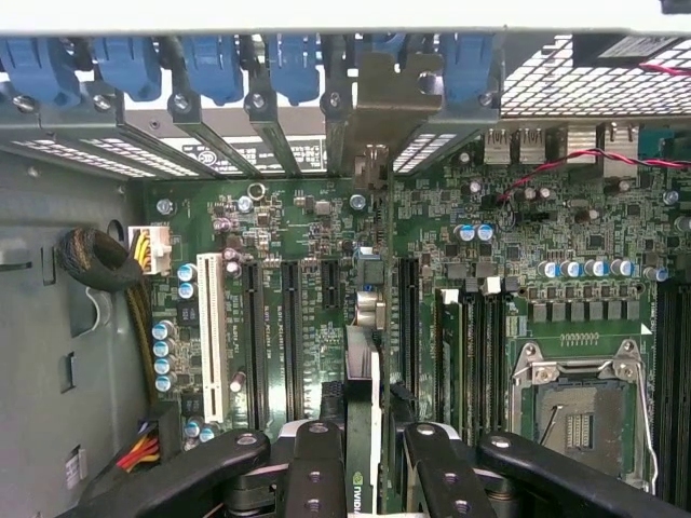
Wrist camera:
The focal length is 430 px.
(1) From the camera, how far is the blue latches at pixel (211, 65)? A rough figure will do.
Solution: I'd estimate 98 millimeters.
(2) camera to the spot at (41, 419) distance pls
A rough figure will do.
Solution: It's 150 millimeters away.
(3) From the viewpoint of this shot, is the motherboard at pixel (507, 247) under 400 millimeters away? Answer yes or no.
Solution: Yes
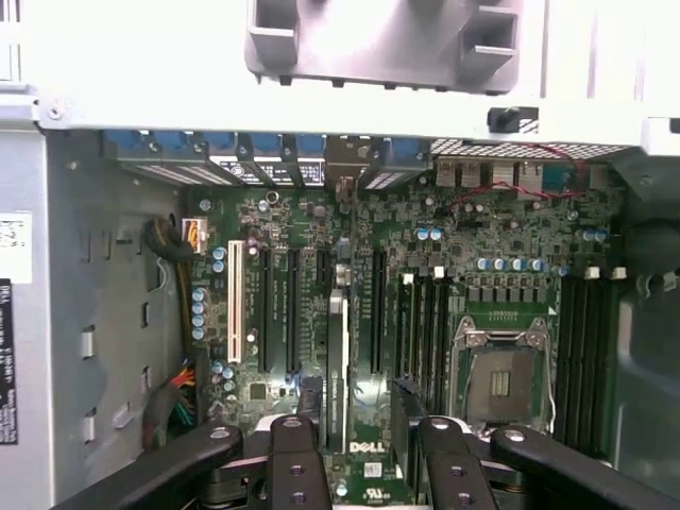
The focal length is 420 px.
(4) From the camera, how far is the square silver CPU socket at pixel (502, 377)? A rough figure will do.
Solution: I'd estimate 315 millimeters.
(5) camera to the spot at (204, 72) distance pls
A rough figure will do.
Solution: It's 311 millimeters away.
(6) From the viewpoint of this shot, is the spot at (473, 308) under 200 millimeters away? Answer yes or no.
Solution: No
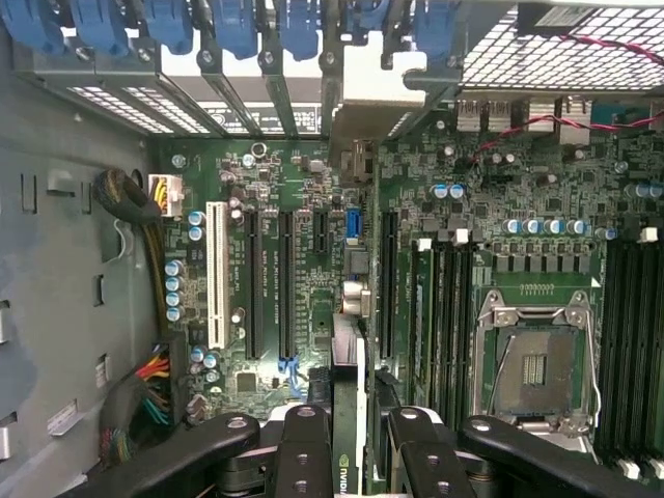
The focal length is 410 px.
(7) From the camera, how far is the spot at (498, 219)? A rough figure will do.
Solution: I'd estimate 251 millimeters.
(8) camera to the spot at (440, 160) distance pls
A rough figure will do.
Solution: It's 247 millimeters away.
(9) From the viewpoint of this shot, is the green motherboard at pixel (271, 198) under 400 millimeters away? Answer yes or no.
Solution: Yes
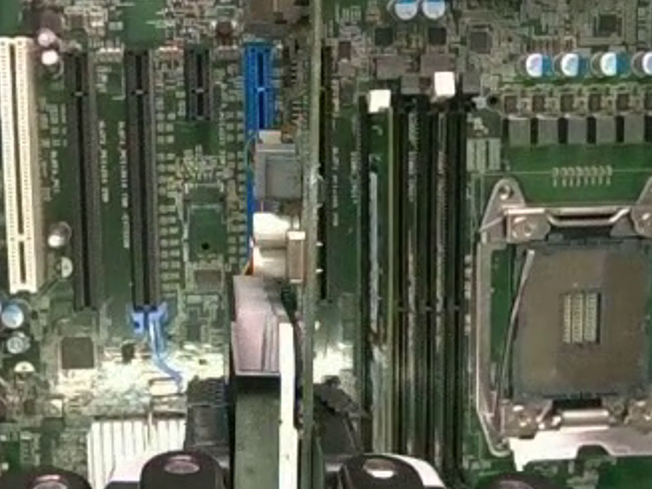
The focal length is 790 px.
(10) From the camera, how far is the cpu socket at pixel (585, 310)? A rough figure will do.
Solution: I'd estimate 301 millimeters.
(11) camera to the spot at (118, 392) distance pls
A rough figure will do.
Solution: It's 283 millimeters away.
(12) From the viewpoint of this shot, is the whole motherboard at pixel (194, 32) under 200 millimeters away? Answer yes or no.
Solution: No
